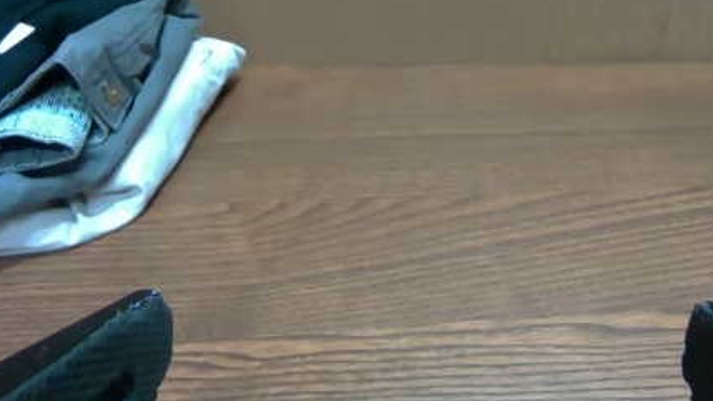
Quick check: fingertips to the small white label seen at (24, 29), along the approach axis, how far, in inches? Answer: About 10.5 in.
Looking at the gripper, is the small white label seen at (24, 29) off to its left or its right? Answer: Confirmed: left.
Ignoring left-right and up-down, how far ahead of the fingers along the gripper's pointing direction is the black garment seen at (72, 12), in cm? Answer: 29.8 cm from the fingertips.
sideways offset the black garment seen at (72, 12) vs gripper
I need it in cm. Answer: Best guess: 24.9 cm to the left.
